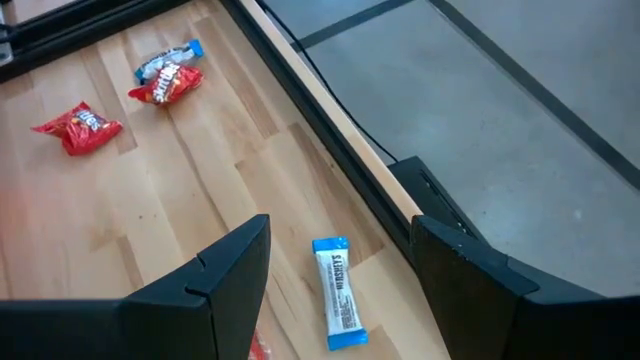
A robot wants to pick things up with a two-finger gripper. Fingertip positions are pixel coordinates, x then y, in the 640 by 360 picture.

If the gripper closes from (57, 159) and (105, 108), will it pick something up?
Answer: Yes

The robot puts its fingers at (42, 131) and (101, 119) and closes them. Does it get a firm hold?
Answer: No

